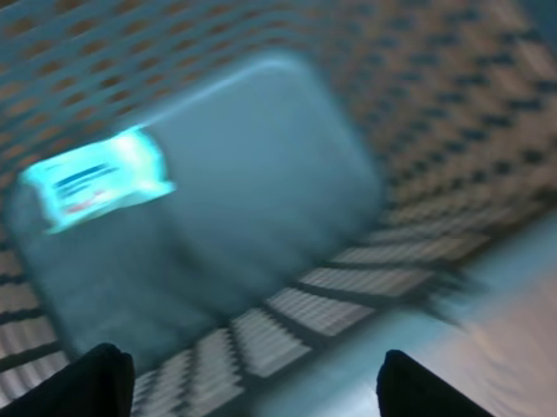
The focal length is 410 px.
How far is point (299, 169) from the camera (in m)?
0.424
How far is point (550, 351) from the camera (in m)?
0.434
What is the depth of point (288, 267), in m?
0.406
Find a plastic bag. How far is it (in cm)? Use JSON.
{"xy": [102, 178], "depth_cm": 38.6}
